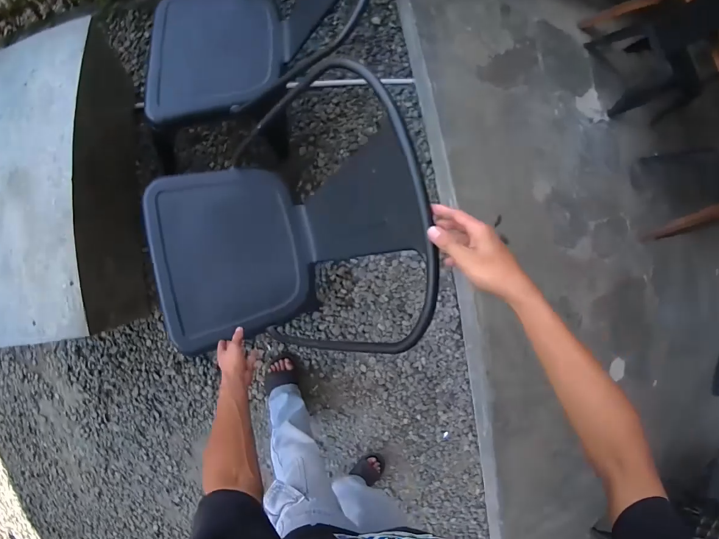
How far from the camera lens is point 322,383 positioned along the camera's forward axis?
124.3 centimetres

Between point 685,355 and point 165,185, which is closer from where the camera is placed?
point 165,185

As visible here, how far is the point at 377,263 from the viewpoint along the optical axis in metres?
1.29

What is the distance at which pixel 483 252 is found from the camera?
0.40m

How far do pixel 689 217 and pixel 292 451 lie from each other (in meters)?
1.76

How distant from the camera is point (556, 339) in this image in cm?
35.8

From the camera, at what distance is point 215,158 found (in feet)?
3.75

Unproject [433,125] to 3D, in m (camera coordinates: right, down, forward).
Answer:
(0.252, -0.497, 1.213)

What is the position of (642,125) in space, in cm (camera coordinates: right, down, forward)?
(131.8, -64.3, 128.5)

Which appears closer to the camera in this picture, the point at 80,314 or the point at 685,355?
the point at 80,314

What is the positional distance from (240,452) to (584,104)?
1.74 metres

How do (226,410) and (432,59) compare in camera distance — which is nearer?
(226,410)

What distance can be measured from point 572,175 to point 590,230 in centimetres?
23.4

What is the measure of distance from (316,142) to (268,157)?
0.18 m

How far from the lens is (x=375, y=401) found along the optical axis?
128.3 centimetres

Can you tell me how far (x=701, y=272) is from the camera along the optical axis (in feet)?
4.78

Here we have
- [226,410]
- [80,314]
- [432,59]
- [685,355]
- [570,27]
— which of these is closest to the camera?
[226,410]

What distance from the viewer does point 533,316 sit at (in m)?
0.38

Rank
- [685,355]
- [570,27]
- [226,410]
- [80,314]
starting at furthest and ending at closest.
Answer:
[685,355], [570,27], [80,314], [226,410]

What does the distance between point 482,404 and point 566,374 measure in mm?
995

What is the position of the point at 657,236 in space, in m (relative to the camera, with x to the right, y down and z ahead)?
(1.368, -0.113, 1.331)

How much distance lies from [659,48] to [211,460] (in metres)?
2.16

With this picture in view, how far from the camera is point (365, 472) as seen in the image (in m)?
1.20
